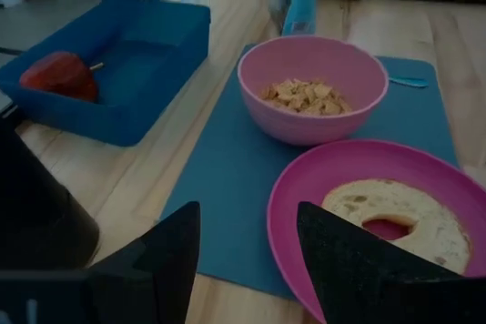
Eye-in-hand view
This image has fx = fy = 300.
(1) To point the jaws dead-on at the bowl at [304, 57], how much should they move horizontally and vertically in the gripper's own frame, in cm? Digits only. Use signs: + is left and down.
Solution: [-8.4, -5.8]
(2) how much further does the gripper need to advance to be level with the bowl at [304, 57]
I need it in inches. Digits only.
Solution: 11.4
